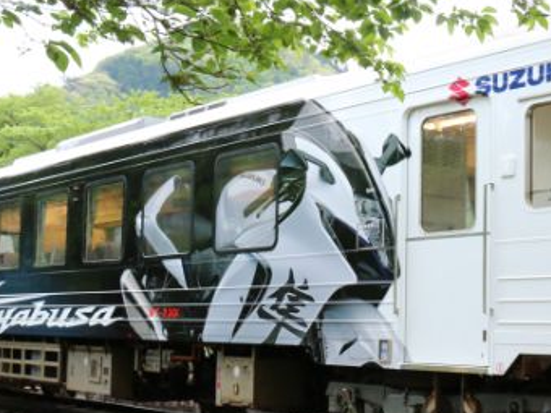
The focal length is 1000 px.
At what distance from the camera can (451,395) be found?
7.06m

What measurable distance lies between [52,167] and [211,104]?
10.00 feet

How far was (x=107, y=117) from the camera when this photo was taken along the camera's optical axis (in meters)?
31.1

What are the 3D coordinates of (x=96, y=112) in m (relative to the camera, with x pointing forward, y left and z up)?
(31.50, 5.46, 2.87)

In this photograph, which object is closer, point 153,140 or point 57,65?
point 57,65

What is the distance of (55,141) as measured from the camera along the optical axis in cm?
3080

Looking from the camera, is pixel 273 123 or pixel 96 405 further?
pixel 96 405

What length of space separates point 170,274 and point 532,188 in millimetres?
4327

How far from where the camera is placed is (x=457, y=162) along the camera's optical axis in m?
7.06

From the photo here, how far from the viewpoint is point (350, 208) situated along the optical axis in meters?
7.81

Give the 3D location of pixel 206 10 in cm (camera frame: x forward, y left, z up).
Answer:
(635, 42, 122)

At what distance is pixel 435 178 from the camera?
7169 mm

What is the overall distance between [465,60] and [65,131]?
2479 centimetres

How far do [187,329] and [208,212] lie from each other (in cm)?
111

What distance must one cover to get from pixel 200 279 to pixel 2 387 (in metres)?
7.61

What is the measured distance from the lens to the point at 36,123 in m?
32.0

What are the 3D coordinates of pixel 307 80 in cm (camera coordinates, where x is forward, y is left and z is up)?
(881, -28, 110)

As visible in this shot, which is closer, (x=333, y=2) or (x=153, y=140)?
(x=333, y=2)

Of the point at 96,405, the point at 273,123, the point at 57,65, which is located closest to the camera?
the point at 57,65

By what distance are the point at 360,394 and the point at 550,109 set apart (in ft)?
9.08

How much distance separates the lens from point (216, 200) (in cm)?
929

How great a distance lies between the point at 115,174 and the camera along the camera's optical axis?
11.0m

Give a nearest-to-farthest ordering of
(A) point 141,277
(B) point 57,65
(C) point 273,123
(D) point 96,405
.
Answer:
(B) point 57,65
(C) point 273,123
(A) point 141,277
(D) point 96,405
